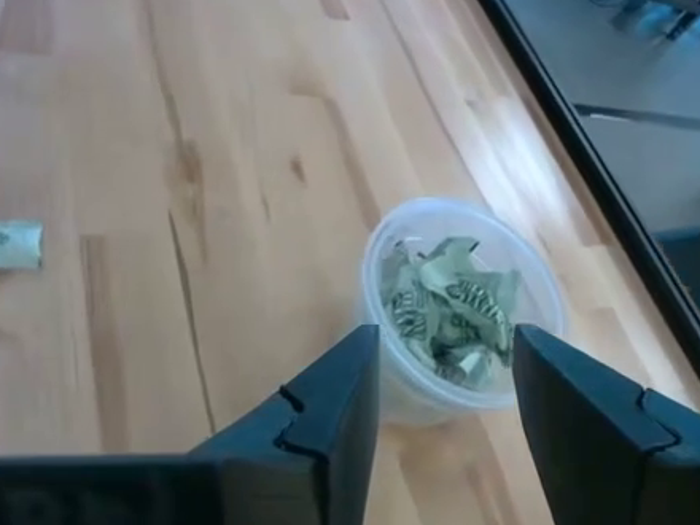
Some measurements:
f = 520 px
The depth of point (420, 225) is twenty-five centimetres.
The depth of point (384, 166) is thirty-eight centimetres.
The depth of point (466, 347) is twenty-four centimetres.
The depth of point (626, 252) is forty-three centimetres.
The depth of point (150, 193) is thirty centimetres.
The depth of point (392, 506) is twenty-six centimetres.
